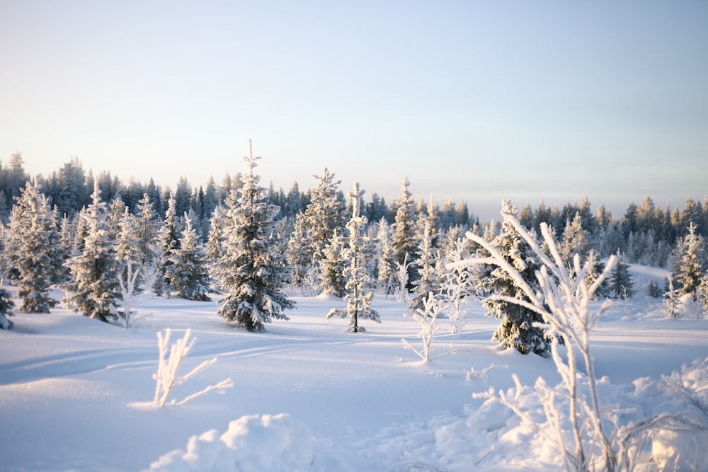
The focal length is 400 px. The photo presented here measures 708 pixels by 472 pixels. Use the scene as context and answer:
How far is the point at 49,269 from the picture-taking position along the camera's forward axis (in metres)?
18.9

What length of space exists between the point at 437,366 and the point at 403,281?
22.9m

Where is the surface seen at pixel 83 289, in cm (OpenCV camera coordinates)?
(-992, 195, 1480)

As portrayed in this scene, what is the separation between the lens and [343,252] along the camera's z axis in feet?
59.8

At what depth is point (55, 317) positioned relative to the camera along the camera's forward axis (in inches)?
502

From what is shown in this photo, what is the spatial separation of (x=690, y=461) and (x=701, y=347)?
52.3ft

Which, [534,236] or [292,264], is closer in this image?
[534,236]

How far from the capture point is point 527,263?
1312cm

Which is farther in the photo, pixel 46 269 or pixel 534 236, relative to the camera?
pixel 46 269

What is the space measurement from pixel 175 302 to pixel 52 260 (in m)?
7.70

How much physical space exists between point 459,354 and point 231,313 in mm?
9055

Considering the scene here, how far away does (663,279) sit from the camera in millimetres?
71125

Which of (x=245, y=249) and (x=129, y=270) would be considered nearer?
(x=129, y=270)

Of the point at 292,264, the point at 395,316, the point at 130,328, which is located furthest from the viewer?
the point at 292,264

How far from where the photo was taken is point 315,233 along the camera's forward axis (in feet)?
139

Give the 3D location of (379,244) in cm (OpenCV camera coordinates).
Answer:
(342, 112, 5338)

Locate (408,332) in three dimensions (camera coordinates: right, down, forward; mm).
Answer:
(2537, 4485, 18641)

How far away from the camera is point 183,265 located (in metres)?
30.9

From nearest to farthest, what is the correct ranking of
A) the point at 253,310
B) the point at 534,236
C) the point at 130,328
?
the point at 534,236
the point at 130,328
the point at 253,310

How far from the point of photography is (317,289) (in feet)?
128

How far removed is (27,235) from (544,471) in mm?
22798

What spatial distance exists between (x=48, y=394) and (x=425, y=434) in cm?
581

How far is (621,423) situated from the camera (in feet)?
26.4
